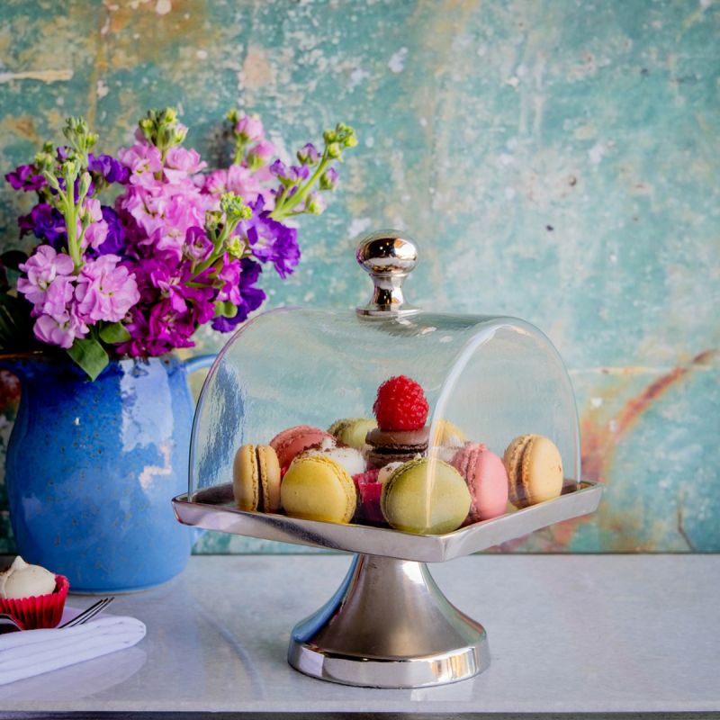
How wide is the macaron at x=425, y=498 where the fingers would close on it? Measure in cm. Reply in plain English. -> I'd estimate 4.6 centimeters.
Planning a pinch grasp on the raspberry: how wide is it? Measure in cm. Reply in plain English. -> About 2.8 centimeters across.
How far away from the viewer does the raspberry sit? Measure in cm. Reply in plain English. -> It's about 83.2 centimeters away.
